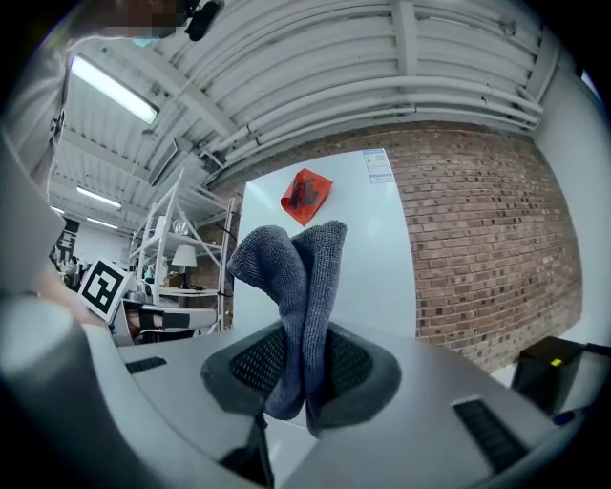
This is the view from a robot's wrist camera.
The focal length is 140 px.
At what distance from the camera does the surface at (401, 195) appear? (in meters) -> approximately 0.875m
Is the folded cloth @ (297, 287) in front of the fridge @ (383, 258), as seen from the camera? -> yes
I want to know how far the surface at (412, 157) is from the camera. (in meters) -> approximately 0.883m
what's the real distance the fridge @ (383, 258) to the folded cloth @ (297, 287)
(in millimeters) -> approximately 293mm
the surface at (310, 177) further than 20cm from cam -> yes
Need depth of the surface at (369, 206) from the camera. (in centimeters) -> approximately 34.6cm
